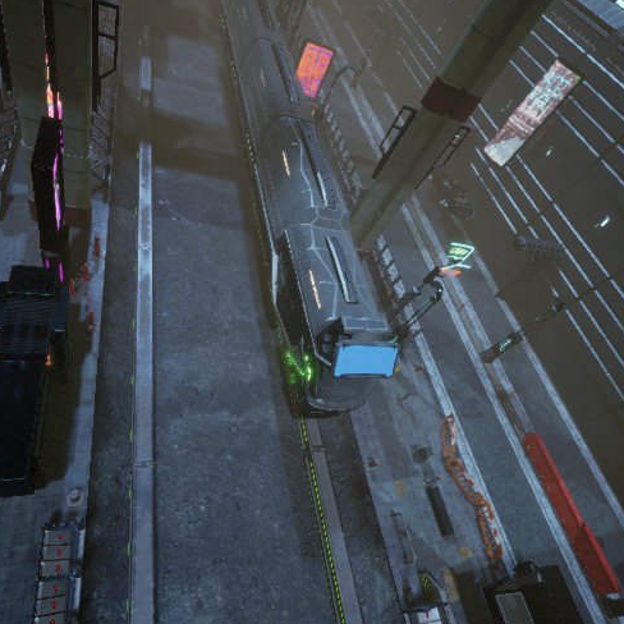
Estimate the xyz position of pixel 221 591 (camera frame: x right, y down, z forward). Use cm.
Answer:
(-296, 914, 1304)

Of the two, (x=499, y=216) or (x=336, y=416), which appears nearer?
(x=336, y=416)

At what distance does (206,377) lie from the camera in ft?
56.5

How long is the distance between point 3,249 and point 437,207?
91.9ft

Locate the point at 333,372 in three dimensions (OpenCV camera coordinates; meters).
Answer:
(0.69, 2.06, 13.76)

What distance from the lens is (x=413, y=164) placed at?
19.1 metres

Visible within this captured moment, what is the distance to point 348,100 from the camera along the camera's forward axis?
123 ft

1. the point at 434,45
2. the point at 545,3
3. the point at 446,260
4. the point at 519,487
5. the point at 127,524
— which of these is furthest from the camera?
the point at 434,45

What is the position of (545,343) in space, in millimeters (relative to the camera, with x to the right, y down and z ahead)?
(14409, 1980, 25739)

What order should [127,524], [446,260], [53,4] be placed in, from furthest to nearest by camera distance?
[446,260] > [127,524] > [53,4]

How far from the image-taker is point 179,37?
3379cm

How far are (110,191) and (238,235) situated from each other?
6.72m

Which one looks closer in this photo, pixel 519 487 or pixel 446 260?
pixel 519 487

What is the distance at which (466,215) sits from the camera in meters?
30.5

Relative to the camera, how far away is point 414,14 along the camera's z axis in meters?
39.6

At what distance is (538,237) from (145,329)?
2417cm

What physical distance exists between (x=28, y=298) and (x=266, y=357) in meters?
10.0

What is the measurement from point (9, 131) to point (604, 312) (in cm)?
3102

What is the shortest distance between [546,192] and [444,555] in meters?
22.1

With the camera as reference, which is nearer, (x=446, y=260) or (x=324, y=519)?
(x=324, y=519)

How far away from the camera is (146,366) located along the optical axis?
15.7 metres

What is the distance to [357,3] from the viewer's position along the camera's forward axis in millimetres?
49563

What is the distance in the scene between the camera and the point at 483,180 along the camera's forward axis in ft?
101
